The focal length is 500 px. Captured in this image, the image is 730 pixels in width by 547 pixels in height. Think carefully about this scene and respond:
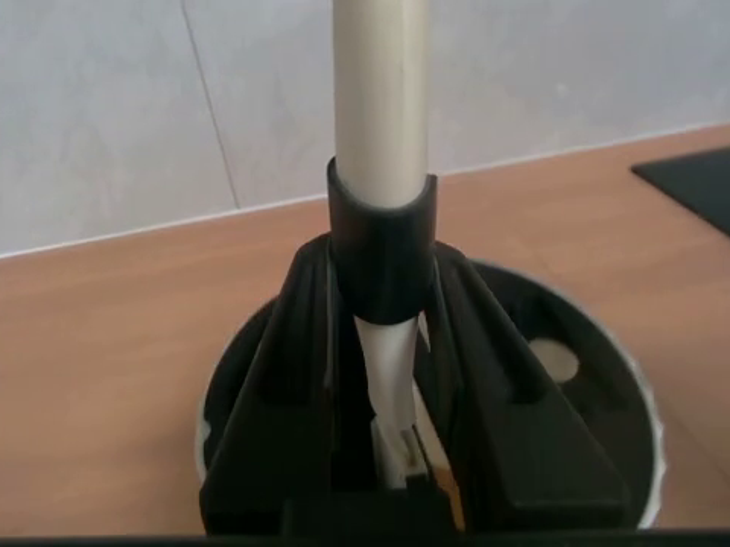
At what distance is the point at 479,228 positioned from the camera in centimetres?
61.9

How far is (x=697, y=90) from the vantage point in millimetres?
767

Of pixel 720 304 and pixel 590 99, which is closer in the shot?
pixel 720 304

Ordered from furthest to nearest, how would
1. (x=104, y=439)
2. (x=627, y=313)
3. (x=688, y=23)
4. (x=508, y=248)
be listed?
1. (x=688, y=23)
2. (x=508, y=248)
3. (x=627, y=313)
4. (x=104, y=439)

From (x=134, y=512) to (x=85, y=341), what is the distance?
21.2cm

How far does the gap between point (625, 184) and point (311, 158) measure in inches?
16.90

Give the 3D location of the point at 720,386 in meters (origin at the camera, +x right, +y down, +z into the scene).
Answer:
(0.286, 0.092, 0.409)

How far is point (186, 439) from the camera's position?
0.381 meters

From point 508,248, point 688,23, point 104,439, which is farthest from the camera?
point 688,23

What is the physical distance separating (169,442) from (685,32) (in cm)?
82.1

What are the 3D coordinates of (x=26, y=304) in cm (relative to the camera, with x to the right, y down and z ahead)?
(-37.6, 3.5, 53.2)

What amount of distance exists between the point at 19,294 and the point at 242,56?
1.245ft

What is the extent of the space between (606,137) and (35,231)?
33.15 inches

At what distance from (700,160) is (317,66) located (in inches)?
21.80

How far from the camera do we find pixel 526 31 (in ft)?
2.126

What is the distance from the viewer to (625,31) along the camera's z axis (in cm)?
68.0

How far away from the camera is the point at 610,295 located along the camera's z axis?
50.7 cm

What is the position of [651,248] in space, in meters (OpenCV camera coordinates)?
(0.321, -0.028, 0.570)

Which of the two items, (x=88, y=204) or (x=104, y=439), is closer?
(x=104, y=439)

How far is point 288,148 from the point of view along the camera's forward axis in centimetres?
67.0

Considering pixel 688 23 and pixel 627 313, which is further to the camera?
pixel 688 23

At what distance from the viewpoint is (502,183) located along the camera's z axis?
2.353ft

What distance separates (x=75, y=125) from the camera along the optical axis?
58.9 cm
